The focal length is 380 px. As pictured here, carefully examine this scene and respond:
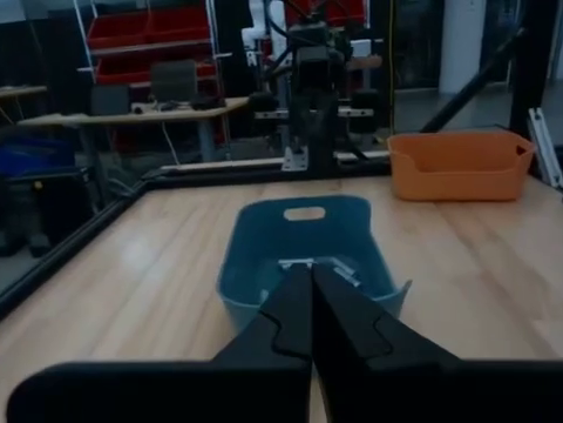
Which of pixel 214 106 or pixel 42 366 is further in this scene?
pixel 214 106

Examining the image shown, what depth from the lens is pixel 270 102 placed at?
1.819 ft

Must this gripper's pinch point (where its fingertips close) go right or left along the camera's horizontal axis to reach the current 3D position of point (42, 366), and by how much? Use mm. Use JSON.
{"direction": "left", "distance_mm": 223}

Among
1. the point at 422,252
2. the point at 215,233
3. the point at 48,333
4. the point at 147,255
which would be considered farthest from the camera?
the point at 215,233

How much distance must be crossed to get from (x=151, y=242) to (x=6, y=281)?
7.137ft

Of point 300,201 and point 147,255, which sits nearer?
point 300,201

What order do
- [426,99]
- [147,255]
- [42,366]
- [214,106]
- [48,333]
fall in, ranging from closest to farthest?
[42,366], [48,333], [147,255], [214,106], [426,99]

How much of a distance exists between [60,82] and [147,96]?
1117 mm

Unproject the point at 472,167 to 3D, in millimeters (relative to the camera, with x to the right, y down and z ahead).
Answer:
(328, -76, 661)

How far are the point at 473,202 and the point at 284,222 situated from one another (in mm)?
328

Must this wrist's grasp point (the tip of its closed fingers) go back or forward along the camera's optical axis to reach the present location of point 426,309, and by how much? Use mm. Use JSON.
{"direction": "forward", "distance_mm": 253}

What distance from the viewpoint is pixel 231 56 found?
3.466 meters

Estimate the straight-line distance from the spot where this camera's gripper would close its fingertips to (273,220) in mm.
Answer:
322

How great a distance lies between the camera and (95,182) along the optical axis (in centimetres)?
255.9

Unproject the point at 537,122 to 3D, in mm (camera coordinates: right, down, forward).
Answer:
(443, -153, 663)

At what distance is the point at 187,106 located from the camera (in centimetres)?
289.0

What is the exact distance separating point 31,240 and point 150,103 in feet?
4.405

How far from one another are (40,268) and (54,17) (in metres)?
4.173

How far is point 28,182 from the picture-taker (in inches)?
91.91

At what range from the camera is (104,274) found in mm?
479

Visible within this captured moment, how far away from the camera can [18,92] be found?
11.290ft

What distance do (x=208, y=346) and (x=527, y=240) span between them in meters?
0.397

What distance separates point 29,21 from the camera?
3.634m

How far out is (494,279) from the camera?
39.7 cm

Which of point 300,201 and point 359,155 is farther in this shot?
point 359,155

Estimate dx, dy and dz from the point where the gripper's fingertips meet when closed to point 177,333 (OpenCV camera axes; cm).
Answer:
(-10.8, 9.7, 25.2)

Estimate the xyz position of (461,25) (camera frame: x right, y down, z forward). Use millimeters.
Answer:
(2149, -2223, 4573)
